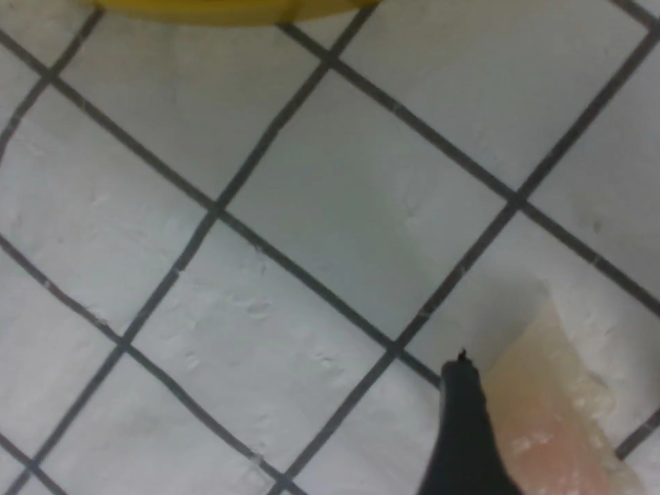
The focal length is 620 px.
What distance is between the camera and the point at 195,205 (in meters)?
0.140

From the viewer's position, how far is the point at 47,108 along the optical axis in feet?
0.479

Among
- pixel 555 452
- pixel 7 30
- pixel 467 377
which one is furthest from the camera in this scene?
pixel 7 30

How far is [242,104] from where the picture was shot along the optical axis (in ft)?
0.449

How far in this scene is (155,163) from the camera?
0.464ft

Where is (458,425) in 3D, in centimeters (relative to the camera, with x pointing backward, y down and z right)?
(-9.1, 2.6, 1.9)

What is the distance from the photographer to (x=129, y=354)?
145 mm

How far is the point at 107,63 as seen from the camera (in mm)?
143

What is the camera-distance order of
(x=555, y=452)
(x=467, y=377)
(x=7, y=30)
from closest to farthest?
1. (x=467, y=377)
2. (x=555, y=452)
3. (x=7, y=30)

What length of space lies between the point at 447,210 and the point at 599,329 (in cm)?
3.9

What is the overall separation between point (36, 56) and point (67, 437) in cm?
8.9

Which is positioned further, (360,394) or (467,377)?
(360,394)

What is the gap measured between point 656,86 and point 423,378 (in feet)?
0.244

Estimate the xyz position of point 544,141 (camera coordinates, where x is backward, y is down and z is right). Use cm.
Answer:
(-12.5, -2.1, 4.3)

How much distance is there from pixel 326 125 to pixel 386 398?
0.197 feet

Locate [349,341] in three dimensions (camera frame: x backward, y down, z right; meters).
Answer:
(-0.135, 0.020, 0.004)

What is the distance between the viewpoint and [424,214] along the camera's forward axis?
0.130m

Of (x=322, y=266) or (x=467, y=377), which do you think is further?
(x=322, y=266)

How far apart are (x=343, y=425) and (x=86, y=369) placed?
0.203ft

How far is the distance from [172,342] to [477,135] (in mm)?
81

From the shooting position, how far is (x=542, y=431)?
125 mm

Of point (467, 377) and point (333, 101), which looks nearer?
point (467, 377)

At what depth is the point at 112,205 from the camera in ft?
0.473
